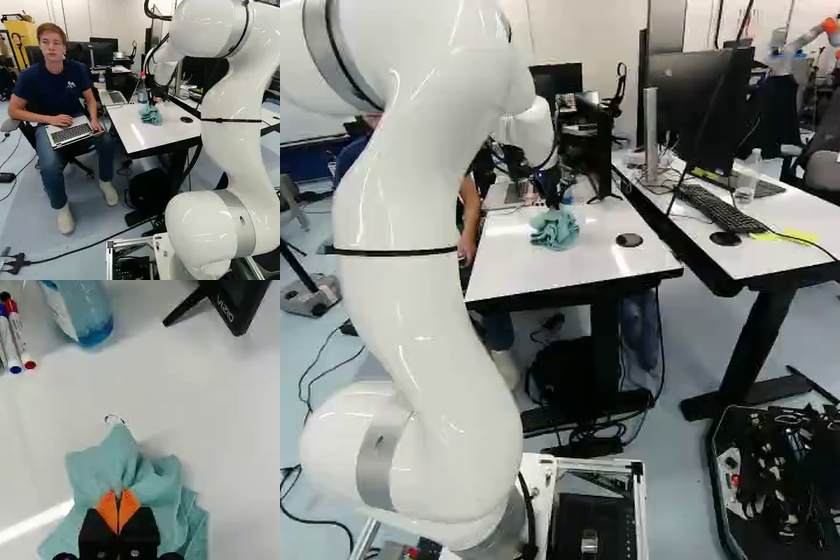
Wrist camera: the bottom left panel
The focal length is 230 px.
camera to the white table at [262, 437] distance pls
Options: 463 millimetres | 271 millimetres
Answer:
271 millimetres
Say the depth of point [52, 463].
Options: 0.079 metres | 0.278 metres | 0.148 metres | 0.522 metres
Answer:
0.278 metres
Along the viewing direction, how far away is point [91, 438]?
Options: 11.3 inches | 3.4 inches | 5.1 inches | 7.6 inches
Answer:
11.3 inches
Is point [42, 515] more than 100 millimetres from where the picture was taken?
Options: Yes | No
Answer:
Yes
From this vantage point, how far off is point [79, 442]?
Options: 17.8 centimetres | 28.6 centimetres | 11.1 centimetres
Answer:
28.6 centimetres
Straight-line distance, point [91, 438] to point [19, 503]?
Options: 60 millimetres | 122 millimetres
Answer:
122 millimetres
